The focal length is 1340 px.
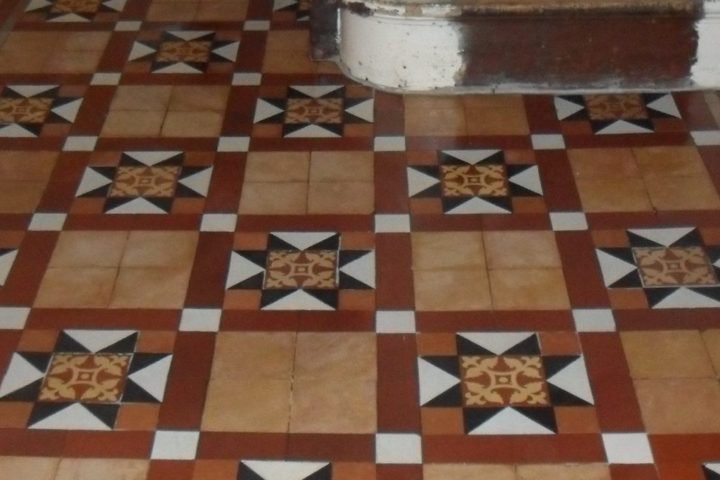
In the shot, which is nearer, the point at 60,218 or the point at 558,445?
the point at 558,445

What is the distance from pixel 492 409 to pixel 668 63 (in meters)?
1.26

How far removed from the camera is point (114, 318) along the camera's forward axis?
2434mm

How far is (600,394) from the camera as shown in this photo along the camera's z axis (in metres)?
2.25

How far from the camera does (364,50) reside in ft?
10.4

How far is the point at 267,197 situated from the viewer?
280 centimetres

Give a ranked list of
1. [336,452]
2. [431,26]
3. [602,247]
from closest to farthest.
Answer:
[336,452], [602,247], [431,26]

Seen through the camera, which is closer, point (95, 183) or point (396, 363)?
point (396, 363)

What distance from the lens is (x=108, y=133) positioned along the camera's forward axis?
3.04 m

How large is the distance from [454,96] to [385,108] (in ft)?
0.56

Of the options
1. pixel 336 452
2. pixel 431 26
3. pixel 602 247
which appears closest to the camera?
pixel 336 452

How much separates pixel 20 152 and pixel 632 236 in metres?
1.34

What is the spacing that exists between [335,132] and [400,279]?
0.61m

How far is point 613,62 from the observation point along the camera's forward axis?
123 inches

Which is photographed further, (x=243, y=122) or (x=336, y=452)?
(x=243, y=122)

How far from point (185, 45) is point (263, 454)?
1610 mm

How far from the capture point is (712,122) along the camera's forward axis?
3057mm

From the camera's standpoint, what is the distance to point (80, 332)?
2394 mm

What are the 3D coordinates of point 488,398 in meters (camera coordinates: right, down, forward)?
(0.21, 0.26, 2.23)

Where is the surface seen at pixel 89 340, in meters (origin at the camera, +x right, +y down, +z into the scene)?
(-0.48, 0.18, 2.37)

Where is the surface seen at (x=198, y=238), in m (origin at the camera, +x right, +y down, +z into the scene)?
(-0.32, 0.00, 2.66)

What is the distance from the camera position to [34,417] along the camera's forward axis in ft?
7.19

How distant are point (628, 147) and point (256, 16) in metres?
1.15
